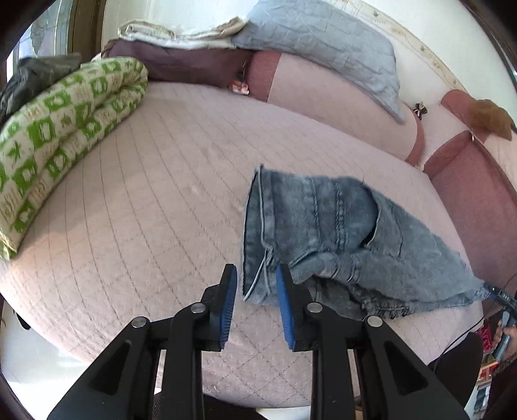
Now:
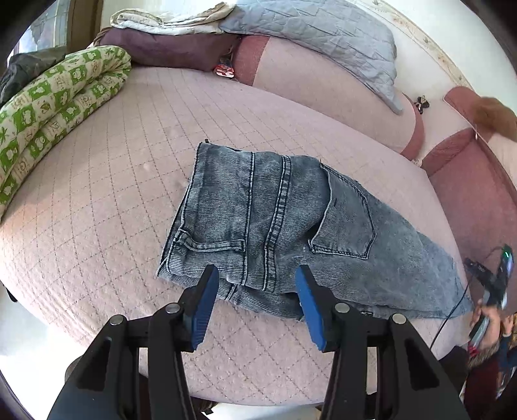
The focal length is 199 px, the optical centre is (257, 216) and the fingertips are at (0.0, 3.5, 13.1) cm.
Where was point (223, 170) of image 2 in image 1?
[290, 197]
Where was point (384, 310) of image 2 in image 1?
[416, 304]
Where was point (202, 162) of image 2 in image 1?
[268, 189]
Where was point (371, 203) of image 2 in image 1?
[397, 212]
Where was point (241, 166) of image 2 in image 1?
[305, 192]
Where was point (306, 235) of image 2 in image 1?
[362, 243]
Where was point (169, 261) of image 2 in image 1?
[263, 284]
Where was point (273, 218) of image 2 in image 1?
[337, 234]
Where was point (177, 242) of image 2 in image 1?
[270, 265]
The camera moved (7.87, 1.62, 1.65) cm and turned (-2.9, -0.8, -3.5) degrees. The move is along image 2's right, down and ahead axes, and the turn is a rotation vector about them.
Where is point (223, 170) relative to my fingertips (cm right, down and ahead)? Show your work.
Match in image 1: (290, 197)
Lens distortion: small
Corrected for the turn = (290, 197) rotated by (2.9, 0.8, 3.5) degrees = (294, 189)
Disparity in x = 294 - 223 = 71 px
Pixels from centre = 294 - 257 = 37 px
Depth = (focal length · move right - pixels from centre · move ahead) / disparity = (199 · 7.87 - 37 · 1.65) / 71 = (1566.13 - 61.05) / 71 = 1505.08 / 71 = 21.2 cm
Right of the camera ≈ -3.8 cm
Down from the camera ≈ -5.1 cm
Offset = (right, down, depth) - fingertips = (-3.8, -5.1, 21.2) - (0.0, 3.5, 13.1) = (-3.8, -8.6, 8.1) cm
Between the fingers? no
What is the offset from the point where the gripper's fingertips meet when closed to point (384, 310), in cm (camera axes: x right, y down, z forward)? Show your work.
Match in image 1: (416, 304)
Lens distortion: too large to triangulate
Depth ≈ 20.2 cm
Right of the camera ≈ 16.7 cm
Down from the camera ≈ 12.4 cm
Offset = (right, down, depth) - fingertips = (16.7, 12.4, 20.2) - (0.0, 3.5, 13.1) = (16.7, 8.9, 7.1) cm
Between the fingers? no
